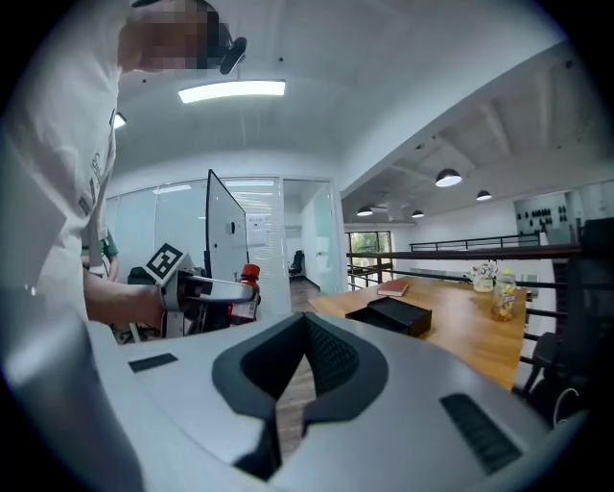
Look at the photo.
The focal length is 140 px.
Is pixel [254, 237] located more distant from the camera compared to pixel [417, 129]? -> yep
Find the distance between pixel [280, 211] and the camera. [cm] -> 234 cm
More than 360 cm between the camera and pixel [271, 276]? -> nope
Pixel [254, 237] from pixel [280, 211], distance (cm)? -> 60 cm
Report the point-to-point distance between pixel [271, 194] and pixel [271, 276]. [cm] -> 134 cm
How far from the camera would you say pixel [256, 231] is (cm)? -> 218 cm
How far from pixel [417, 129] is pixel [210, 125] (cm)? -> 338 cm
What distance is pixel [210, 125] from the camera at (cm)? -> 205 cm
